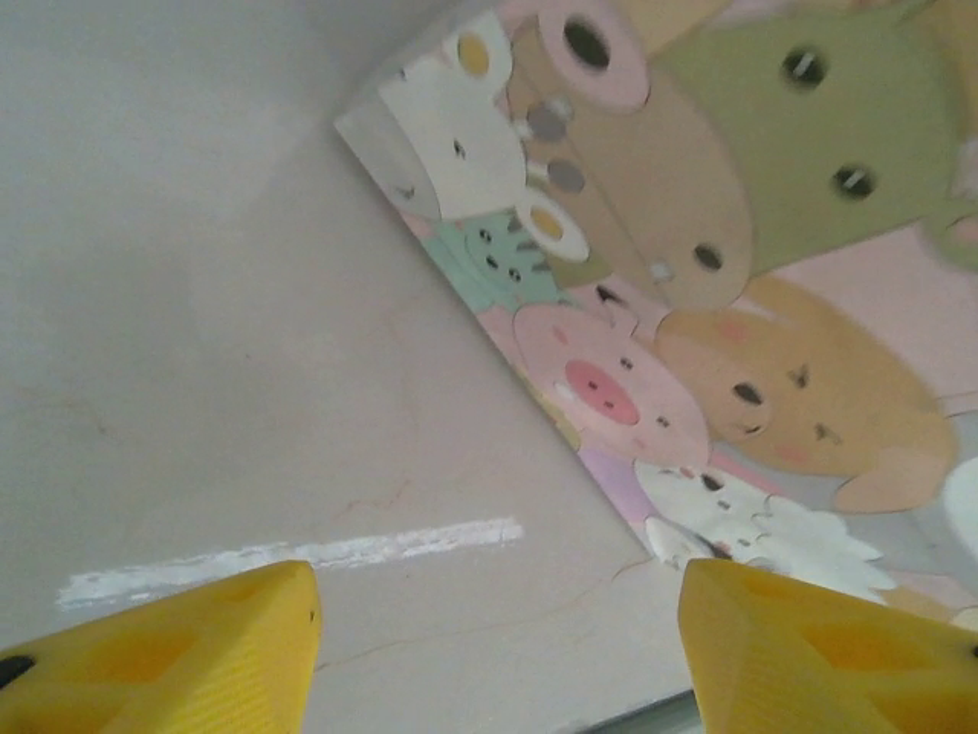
Work out where to send the fingers, relative to themselves, to reach the bag near <686, 306>. (Unit: metres)
=> 0.039 right, then 0.029 up, then 0.050 forward
